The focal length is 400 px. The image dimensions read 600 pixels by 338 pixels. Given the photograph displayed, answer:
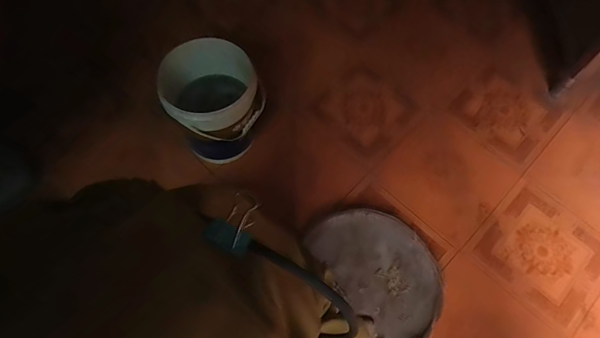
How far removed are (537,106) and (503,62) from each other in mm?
260

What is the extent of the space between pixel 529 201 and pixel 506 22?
0.927m

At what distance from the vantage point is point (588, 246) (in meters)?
1.349

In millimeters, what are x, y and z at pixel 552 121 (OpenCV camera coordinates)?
(988, -186, 1558)

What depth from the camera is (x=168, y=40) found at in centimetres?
124.5

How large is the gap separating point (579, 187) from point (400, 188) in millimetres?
649

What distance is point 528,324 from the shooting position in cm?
120.9

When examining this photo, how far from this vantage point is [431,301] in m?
1.237

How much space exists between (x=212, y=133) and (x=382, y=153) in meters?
0.620

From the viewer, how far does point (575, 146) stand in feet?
4.949

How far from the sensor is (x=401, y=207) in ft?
4.554

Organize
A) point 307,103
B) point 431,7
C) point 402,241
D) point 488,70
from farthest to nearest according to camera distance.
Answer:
point 431,7 → point 488,70 → point 307,103 → point 402,241

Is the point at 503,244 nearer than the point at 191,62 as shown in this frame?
No

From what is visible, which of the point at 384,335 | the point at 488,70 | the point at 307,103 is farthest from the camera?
the point at 488,70

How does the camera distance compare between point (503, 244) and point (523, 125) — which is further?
point (523, 125)

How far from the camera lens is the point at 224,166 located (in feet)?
4.790

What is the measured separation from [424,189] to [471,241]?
232 millimetres

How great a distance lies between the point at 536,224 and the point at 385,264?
56.3 cm

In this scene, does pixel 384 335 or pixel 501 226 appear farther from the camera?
pixel 501 226

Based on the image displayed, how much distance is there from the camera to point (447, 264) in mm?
1326

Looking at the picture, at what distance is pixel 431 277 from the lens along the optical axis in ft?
4.176

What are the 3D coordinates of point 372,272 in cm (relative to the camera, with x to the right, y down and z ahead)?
(23.3, 33.3, 128.1)

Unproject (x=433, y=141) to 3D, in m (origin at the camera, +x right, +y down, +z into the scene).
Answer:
(0.507, -0.103, 1.519)
